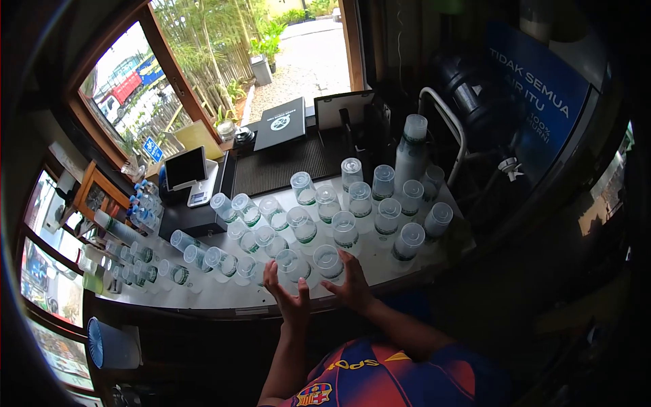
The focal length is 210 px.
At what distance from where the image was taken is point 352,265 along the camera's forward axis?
486 millimetres

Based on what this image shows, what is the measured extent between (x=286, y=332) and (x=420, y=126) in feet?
1.921

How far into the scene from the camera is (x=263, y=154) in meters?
0.889

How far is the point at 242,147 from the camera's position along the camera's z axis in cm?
93.3

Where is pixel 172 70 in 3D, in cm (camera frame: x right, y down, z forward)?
(-62.9, -53.3, 57.4)

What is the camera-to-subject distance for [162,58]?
0.518m

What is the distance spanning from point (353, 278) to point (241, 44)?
4.762m

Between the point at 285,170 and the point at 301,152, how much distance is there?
0.338 ft

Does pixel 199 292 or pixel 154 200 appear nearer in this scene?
pixel 199 292

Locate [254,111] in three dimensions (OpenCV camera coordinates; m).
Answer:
(-1.199, -1.499, 3.252)

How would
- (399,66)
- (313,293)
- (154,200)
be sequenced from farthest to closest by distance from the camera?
1. (154,200)
2. (399,66)
3. (313,293)

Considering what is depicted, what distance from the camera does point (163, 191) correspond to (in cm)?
73.2

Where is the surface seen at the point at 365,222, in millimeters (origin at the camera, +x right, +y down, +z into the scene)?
(130, 74, 635)

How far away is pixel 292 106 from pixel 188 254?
81.6 centimetres

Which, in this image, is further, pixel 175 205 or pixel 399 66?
pixel 175 205

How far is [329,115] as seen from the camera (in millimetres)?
728

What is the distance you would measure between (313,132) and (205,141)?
477 millimetres

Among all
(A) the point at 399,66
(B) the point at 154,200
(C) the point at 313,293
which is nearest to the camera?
(C) the point at 313,293

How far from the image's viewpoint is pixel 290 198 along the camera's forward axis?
0.706 m

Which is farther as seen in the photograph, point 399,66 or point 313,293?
point 399,66

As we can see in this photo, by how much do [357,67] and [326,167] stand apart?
45.2cm

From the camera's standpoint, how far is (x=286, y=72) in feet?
13.211

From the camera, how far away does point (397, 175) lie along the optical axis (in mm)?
603
